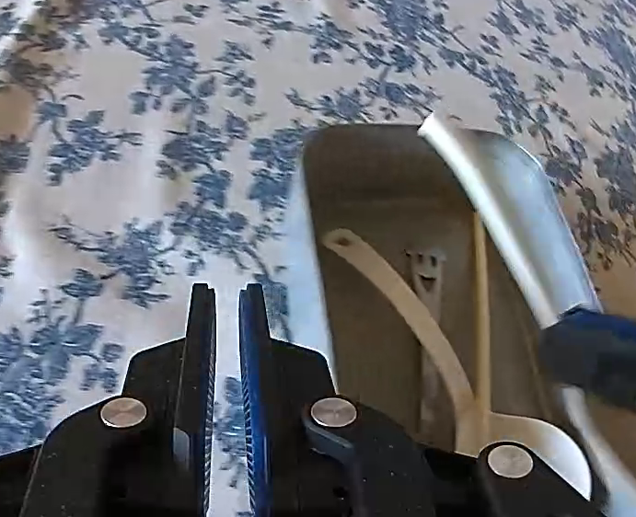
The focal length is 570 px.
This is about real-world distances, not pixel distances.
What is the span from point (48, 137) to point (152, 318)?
0.123 metres

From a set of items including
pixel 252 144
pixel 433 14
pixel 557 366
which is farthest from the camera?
pixel 433 14

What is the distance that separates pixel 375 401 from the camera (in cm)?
23.5

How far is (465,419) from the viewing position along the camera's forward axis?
22.3 cm

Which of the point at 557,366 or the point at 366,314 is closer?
the point at 557,366

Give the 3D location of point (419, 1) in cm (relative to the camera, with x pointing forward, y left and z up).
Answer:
(43.1, -9.0, 20.8)

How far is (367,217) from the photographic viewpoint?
0.286m

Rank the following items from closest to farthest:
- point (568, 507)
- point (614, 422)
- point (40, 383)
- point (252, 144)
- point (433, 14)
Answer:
point (568, 507), point (40, 383), point (614, 422), point (252, 144), point (433, 14)

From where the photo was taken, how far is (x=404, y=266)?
0.903 ft

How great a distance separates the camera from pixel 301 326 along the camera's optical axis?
22.0 centimetres

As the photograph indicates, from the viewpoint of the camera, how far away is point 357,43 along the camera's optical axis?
0.368m

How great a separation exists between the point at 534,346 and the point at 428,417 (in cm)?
7.2

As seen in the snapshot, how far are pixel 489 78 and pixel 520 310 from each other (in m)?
0.189

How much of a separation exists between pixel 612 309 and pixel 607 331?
171 millimetres

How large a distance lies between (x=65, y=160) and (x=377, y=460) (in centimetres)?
24.8

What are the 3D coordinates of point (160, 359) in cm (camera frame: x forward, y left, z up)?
(10.0, 2.8, -1.9)

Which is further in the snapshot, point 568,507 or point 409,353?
point 409,353

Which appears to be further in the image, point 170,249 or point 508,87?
point 508,87

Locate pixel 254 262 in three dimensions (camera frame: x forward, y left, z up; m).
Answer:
(0.261, 0.029, -0.002)

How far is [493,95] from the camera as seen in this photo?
0.374 m

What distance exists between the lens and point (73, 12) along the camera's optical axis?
1.100ft

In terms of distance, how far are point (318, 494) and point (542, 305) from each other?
199 mm

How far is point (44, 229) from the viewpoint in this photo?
244 mm
